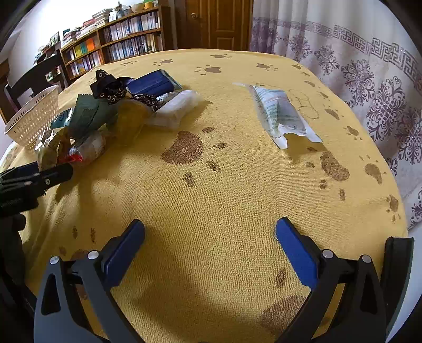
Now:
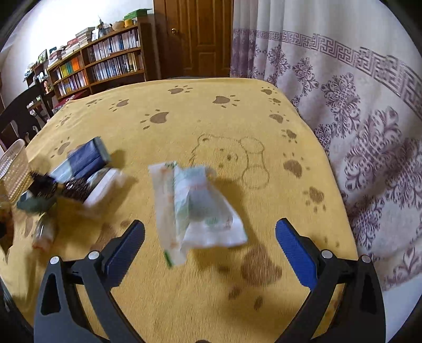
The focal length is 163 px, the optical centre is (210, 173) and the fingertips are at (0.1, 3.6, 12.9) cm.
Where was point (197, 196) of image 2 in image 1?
[283, 104]
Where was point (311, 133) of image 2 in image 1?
[338, 97]
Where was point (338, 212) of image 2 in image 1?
[370, 144]
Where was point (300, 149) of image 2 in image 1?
[333, 105]
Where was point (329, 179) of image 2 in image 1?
[359, 125]
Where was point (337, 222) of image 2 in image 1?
[372, 150]
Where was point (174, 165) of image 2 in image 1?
[253, 87]
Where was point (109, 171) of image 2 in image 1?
[182, 91]
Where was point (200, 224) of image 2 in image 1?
[286, 126]
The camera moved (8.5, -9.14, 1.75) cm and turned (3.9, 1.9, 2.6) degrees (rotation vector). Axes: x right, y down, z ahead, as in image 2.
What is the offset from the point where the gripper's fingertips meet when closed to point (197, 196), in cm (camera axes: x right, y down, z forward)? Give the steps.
In image 1: (283, 104)
Lens distortion: too large to triangulate
Depth ≈ 14.7 cm
Right of the camera = (x - centre x) · depth / focal length = (197 - 210) · 14.7 / 163 = -1.2 cm
Down from the camera = (y - centre y) · depth / focal length = (196 - 173) · 14.7 / 163 = 2.1 cm
Offset = (right, down, depth) - fingertips = (-1.2, 2.1, 14.7) - (0.1, 3.6, 12.9) = (-1.3, -1.5, 1.8) cm
Between the fingers? no
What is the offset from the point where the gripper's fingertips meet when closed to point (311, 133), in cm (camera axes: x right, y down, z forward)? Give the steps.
In image 1: (338, 97)
Lens distortion: too large to triangulate
Depth ≈ 25.5 cm
Right of the camera ≈ 18.9 cm
Down from the camera ≈ -7.6 cm
Offset = (right, down, depth) - fingertips = (18.9, -7.6, 25.5) - (0.1, 3.6, 12.9) = (18.8, -11.2, 12.6) cm
Between the fingers? no
